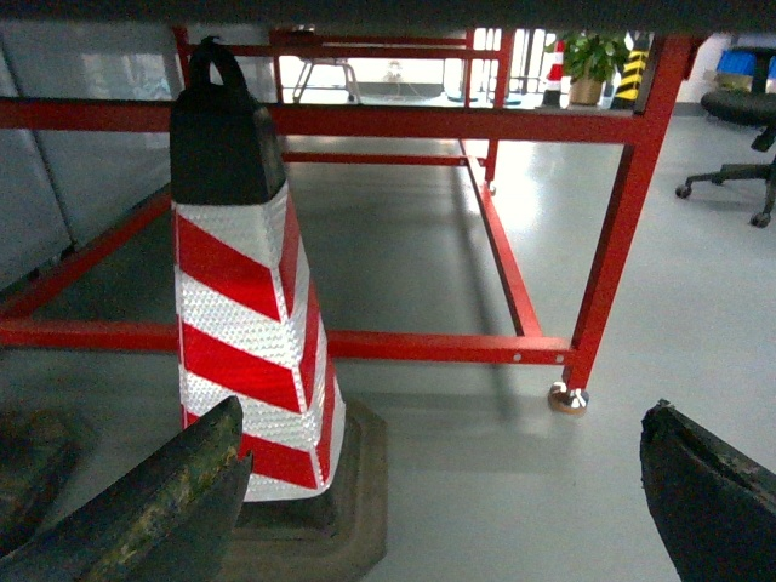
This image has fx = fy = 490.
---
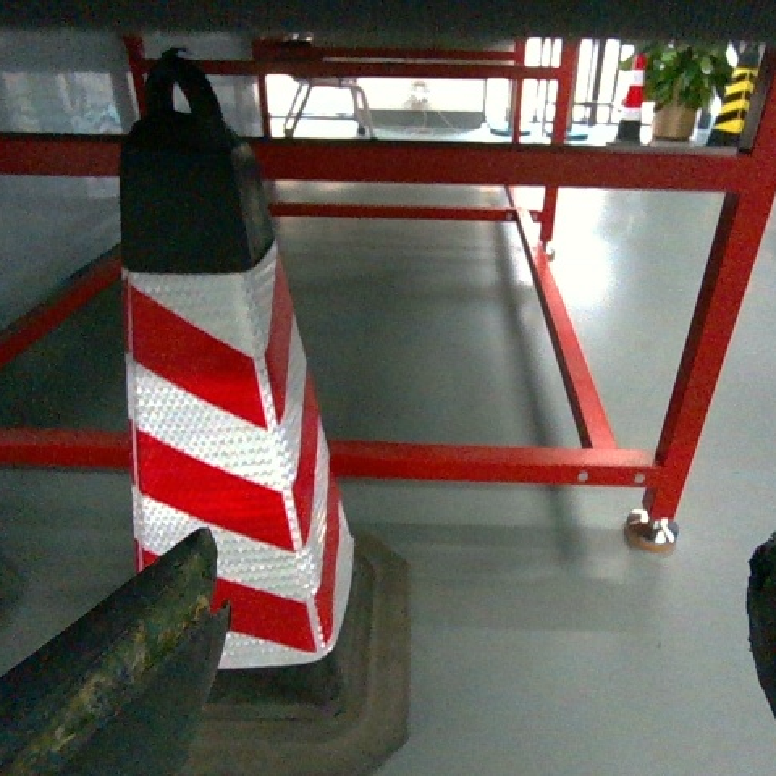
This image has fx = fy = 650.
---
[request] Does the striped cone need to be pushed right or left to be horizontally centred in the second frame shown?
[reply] right
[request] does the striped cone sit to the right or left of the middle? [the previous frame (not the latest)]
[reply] left
